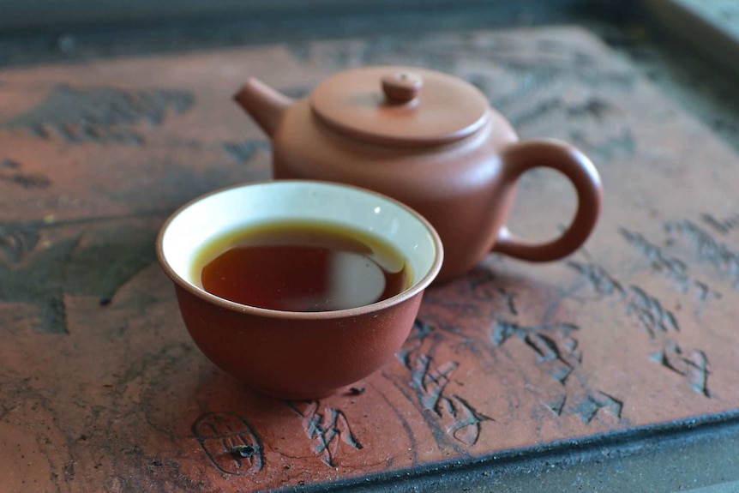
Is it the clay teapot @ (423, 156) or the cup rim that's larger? The clay teapot.
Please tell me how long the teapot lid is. 56 millimeters.
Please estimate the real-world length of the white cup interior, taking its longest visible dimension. 76 millimeters.
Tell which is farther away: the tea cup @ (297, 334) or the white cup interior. The white cup interior.
